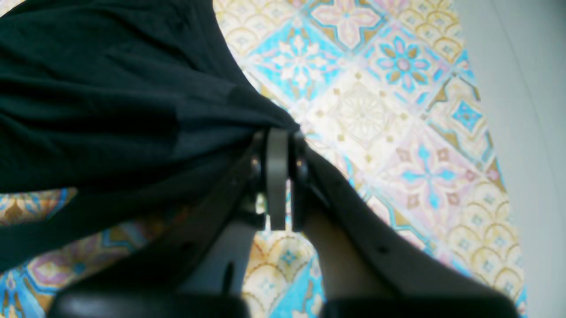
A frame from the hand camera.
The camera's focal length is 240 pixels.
Along the camera's viewing axis, point (460,219) is 23.4 cm out.
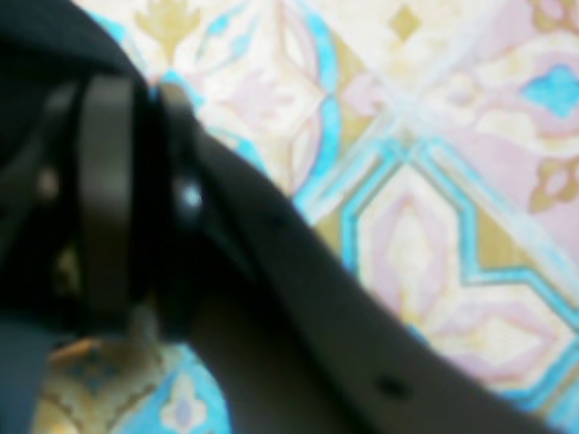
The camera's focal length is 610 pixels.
Along the camera's viewing axis, point (54,81) is 12.8 cm out.
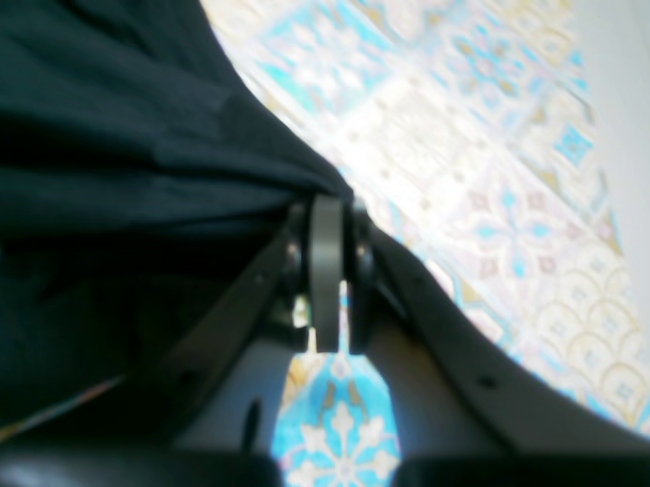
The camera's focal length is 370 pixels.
Along the camera's viewing axis, point (569,247) is 25.1 cm out.
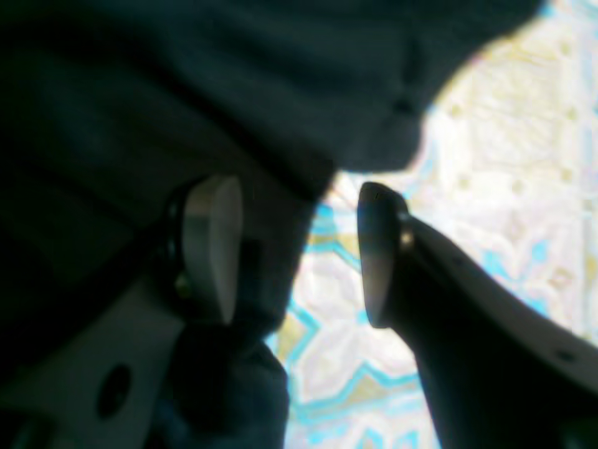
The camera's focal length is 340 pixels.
Along the camera's viewing axis, point (400,344) is 16.4 cm out.
